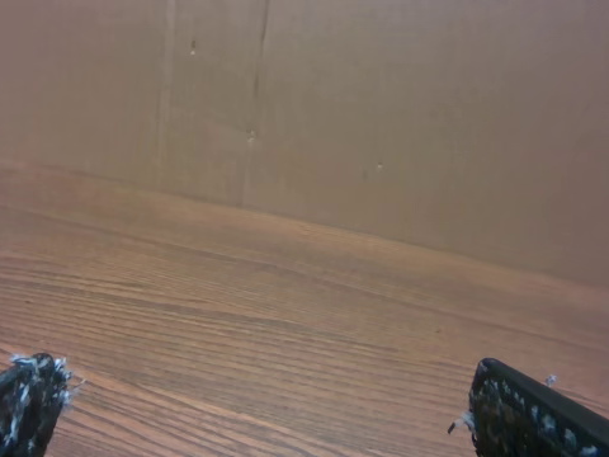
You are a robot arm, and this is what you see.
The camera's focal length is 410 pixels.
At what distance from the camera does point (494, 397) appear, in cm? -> 8.9 cm
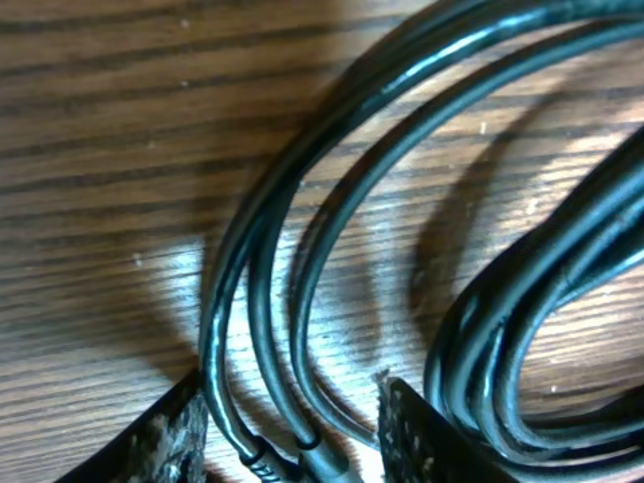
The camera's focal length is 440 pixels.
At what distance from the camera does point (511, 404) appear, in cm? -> 9.8 cm
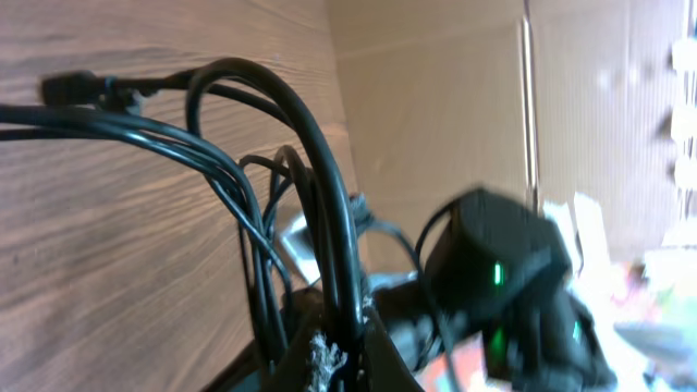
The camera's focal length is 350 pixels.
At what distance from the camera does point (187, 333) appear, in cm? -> 33.0 cm
